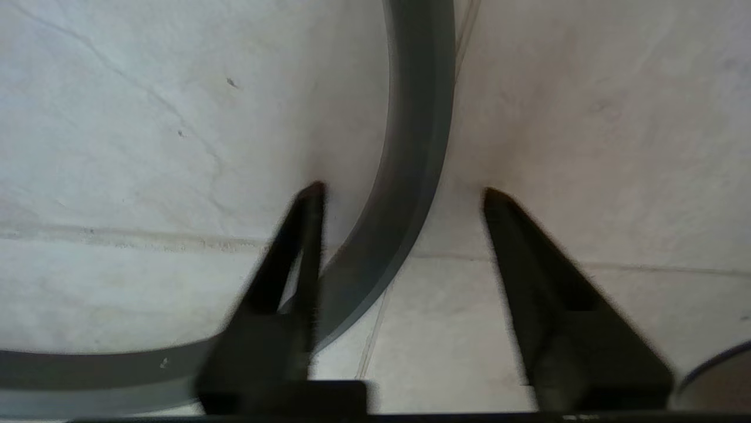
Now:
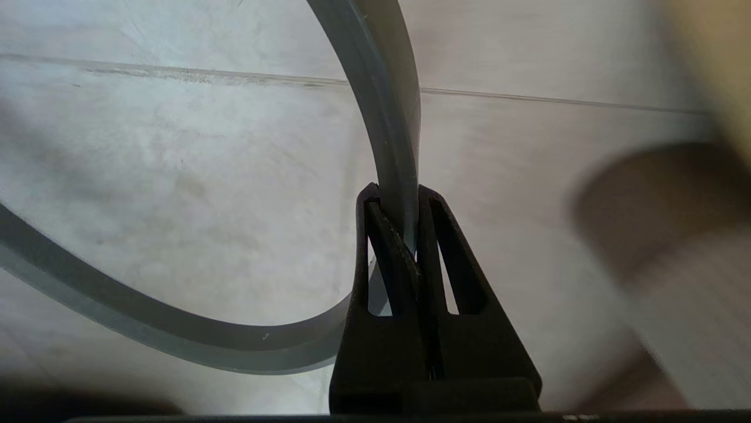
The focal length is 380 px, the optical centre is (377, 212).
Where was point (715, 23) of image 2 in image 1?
out of view
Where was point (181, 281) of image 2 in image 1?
out of view
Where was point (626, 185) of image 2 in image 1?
out of view
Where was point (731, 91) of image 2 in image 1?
out of view
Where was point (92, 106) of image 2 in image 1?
out of view
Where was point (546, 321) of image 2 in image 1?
out of view
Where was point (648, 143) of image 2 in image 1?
out of view
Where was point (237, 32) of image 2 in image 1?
[158, 157]
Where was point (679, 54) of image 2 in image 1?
out of view
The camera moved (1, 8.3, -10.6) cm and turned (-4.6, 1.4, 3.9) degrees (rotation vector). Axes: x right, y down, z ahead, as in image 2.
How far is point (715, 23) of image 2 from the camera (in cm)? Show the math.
Same point in image 1: out of view, so can't triangulate
Depth: about 20.3 cm
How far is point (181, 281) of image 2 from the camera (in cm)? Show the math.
Same point in image 1: out of view, so can't triangulate
Depth: about 35.4 cm
